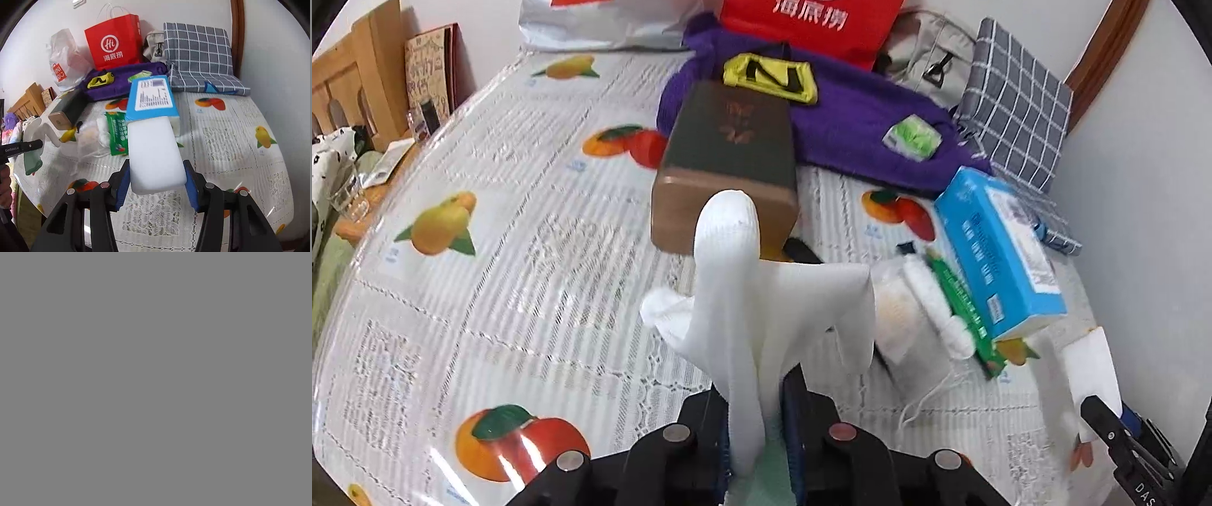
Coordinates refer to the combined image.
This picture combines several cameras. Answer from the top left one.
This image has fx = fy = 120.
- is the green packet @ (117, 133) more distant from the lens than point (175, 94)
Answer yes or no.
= no
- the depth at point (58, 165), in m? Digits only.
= 0.196
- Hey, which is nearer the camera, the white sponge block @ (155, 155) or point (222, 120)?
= white sponge block @ (155, 155)
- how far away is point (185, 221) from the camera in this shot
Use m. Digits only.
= 0.125
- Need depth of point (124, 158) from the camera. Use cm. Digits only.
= 20.1
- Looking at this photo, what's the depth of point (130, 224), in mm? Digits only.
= 127
